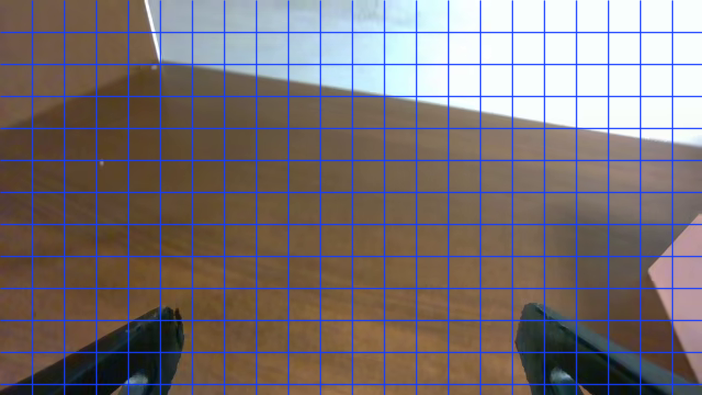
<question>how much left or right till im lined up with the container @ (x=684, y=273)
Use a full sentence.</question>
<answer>Measured sideways from the fingers, the position of the container @ (x=684, y=273) is 26.6 cm to the right.</answer>
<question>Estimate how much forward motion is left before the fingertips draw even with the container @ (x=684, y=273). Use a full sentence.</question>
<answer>The axial distance from the jaws to the container @ (x=684, y=273) is 15.7 cm.</answer>
